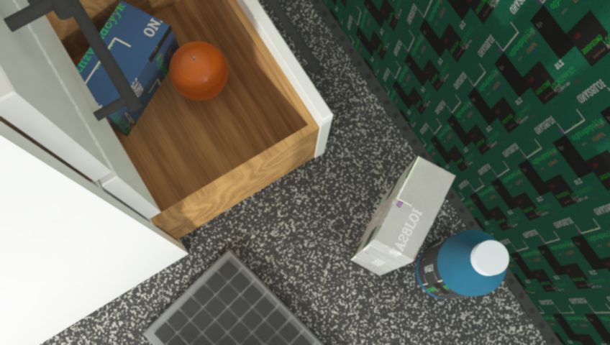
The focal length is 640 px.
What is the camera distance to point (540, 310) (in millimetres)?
1429

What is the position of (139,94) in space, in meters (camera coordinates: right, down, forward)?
(-0.183, -0.086, 0.711)

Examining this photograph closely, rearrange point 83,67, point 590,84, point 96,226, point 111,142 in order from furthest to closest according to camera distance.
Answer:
1. point 590,84
2. point 83,67
3. point 111,142
4. point 96,226

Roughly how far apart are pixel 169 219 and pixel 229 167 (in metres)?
0.141

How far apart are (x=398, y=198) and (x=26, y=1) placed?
34.1cm

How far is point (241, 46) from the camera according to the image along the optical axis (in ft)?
2.398

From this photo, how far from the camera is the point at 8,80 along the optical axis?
10.26 inches

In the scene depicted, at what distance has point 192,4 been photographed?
0.780m

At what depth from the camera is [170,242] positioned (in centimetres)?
61.7

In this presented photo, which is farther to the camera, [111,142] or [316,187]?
[316,187]

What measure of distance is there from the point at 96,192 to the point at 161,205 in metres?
0.349

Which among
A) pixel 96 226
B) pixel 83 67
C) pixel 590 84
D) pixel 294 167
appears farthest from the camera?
pixel 590 84

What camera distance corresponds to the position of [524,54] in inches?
36.22

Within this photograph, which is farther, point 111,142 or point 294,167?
point 294,167

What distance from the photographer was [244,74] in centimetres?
76.3

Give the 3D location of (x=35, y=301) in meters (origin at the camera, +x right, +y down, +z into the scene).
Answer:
(-0.217, 0.104, 0.518)

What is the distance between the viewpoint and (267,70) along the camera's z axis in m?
0.663

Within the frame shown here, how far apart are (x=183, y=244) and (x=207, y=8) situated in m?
0.284

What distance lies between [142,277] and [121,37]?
260 millimetres

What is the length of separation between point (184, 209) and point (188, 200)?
1.0 cm

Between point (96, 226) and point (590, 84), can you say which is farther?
point (590, 84)

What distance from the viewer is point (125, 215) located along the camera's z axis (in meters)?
0.445

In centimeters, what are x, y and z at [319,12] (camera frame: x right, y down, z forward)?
(3.6, -39.4, 158.5)
